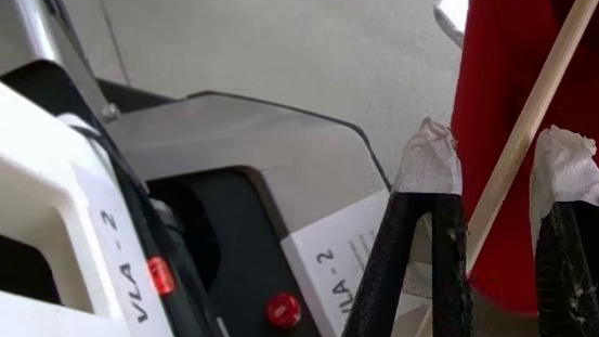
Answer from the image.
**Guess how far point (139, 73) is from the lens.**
99.8 centimetres.

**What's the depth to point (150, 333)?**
35.1 centimetres.

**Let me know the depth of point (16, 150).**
31.8 centimetres.

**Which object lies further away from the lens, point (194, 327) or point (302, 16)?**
Point (302, 16).

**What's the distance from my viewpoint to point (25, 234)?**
35.8 centimetres.

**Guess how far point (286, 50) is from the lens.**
96.1 centimetres.

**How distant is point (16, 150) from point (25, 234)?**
5.7 centimetres.

